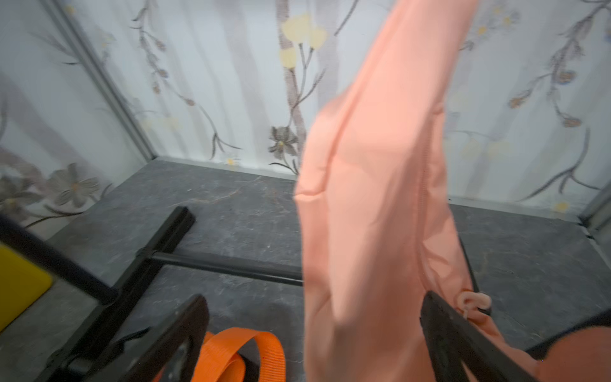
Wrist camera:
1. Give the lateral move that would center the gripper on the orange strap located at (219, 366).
left by 9.7 centimeters
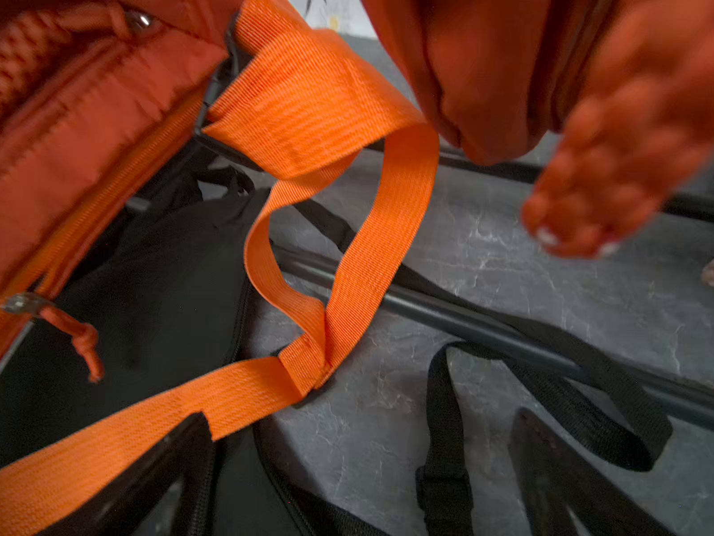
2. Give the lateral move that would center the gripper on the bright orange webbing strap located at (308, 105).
left by 1.9 centimeters
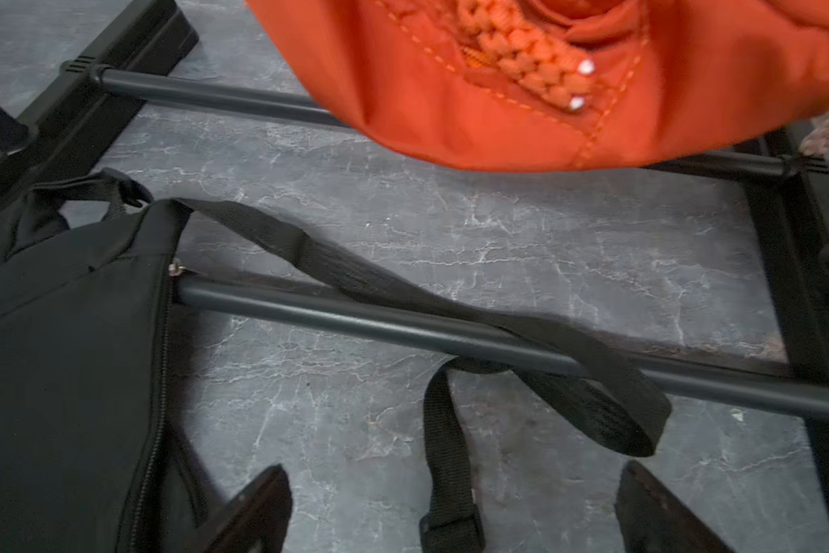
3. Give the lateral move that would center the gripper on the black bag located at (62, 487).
left by 18.0 centimeters
